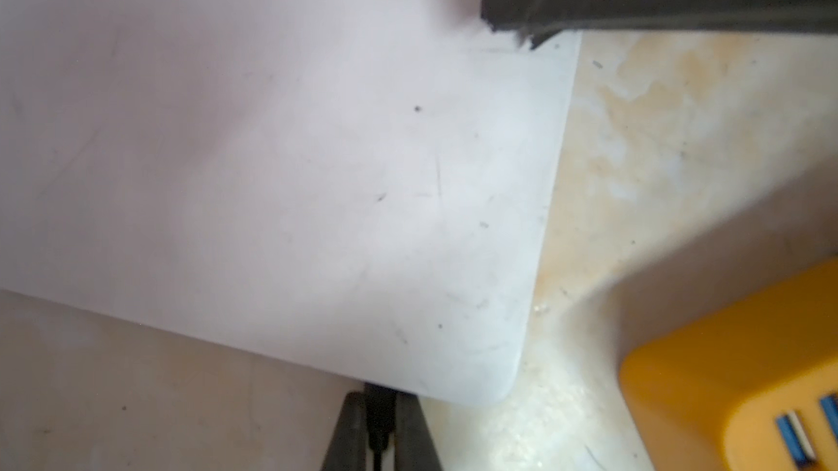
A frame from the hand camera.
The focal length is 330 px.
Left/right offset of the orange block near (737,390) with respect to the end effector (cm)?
right by 7.8
